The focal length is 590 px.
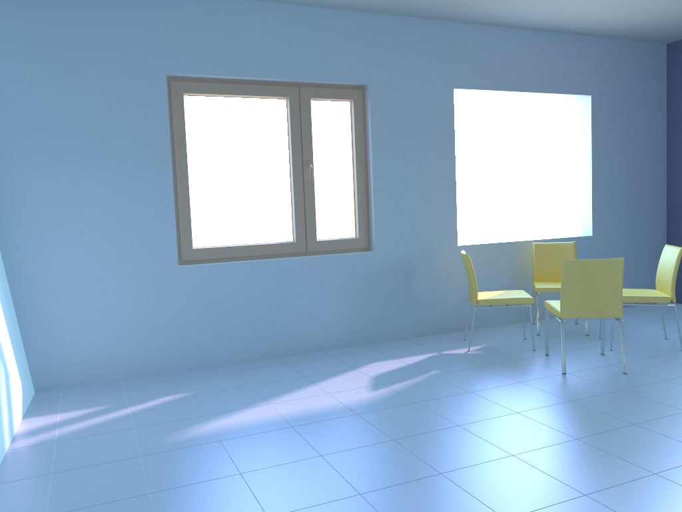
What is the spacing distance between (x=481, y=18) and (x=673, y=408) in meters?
3.19

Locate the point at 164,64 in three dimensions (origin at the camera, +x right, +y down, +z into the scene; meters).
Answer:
(-1.15, -1.25, 3.85)

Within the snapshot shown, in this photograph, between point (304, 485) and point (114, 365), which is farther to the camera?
point (114, 365)

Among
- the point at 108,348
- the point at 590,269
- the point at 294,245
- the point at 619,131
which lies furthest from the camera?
the point at 619,131

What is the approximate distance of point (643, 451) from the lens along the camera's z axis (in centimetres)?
245

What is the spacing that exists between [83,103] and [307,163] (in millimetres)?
1529

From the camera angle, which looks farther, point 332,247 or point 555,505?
point 332,247

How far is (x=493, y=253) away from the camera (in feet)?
16.4

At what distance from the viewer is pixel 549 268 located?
4.95 metres

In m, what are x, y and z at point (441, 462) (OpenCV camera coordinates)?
(0.41, 0.85, 2.42)

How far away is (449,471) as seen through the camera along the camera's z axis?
234cm

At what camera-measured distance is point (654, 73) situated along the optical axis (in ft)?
18.5

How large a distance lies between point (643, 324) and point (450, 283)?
164 cm

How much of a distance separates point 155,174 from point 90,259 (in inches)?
26.7

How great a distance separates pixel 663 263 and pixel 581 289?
111 centimetres

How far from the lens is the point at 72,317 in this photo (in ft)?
12.2

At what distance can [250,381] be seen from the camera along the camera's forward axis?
145 inches

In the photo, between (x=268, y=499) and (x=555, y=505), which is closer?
(x=555, y=505)

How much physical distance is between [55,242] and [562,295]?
3.12 meters

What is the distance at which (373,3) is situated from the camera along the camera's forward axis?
4.22m

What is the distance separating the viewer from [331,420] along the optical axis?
117 inches

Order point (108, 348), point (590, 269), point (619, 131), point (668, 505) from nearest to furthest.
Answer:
point (668, 505), point (590, 269), point (108, 348), point (619, 131)

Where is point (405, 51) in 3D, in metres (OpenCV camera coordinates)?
(0.49, -1.58, 4.55)
